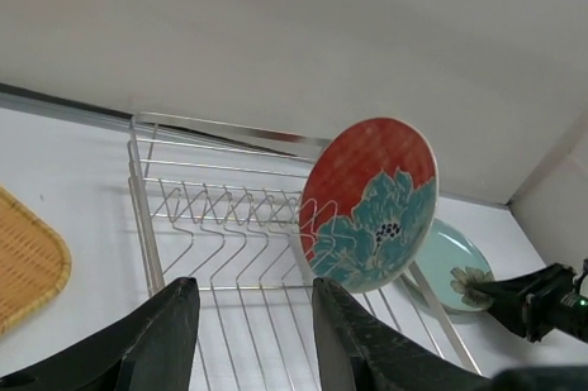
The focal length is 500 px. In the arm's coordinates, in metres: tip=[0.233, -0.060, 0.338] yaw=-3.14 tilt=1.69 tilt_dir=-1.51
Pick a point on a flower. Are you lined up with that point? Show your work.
Flower: at (363, 248)
Spot straight below the gripper: below the picture
Offset right in the picture ≈ 0.217 m
Offset up in the picture ≈ 0.313 m
Picture right, in the arm's axes = (cos(yaw), sin(yaw)) = (cos(-3.14), sin(-3.14)) = (-1.000, -0.002)
Picture up, in the arm's axes = (-sin(yaw), cos(yaw)) = (0.002, -1.000)
Move = offset right × picture right + offset up × picture up = 0.217 × (-1.000, -0.002) + 0.313 × (0.002, -1.000) = (-0.216, -0.313) m
Target = tip + move = (0.233, -0.060) + (-0.216, -0.313) = (0.017, -0.373) m
Length of the move = √((-0.216)² + (-0.313)²) = 0.380 m
Lined up (within 0.02 m)? 0.380 ≥ 0.02, so no
